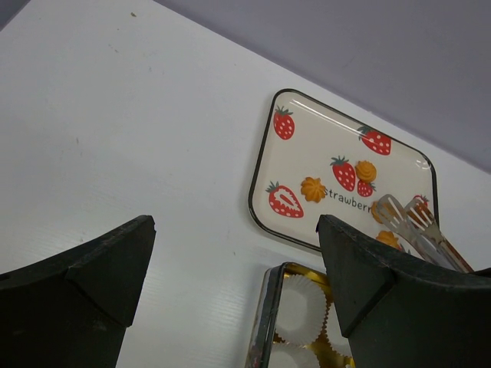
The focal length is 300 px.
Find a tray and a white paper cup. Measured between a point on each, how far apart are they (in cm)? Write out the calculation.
Tray: pixel (311, 141), depth ≈ 50.4 cm
White paper cup: pixel (301, 316), depth ≈ 38.4 cm
Offset in the image plane ≈ 24.6 cm
Depth offset = 50.4 - 38.4 = 12.0 cm
Total distance = sqrt(offset in the image plane^2 + depth offset^2) = sqrt(24.6^2 + 12.0^2) = 27.4 cm
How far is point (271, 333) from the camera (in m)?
0.33
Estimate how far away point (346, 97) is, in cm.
58.0
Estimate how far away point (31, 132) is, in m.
0.36
